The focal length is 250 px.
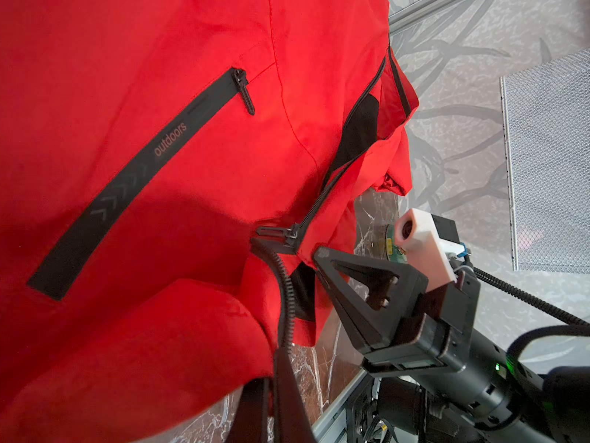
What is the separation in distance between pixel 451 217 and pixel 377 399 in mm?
450

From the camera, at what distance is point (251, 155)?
7.97 inches

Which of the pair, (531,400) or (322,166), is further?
(322,166)

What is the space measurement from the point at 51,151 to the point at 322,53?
22.8 centimetres

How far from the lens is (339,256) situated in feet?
0.699

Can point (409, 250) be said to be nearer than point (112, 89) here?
No

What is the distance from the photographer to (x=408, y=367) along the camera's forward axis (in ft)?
0.587

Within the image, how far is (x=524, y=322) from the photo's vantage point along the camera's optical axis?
1.910 feet

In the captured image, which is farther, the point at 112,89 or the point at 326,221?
the point at 326,221

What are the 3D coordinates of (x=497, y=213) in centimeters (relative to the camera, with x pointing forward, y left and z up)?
(60.8, -45.4, 1.7)

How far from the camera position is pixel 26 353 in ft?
0.301

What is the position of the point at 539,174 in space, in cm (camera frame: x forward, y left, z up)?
(56.5, -50.2, 9.1)

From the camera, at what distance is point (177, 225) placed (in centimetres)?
15.1

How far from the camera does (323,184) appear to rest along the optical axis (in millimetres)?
278

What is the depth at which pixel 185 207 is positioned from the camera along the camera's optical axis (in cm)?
15.5

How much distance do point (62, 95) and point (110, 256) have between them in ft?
0.235

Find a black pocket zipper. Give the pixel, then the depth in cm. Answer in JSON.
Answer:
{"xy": [148, 161], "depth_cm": 13.4}
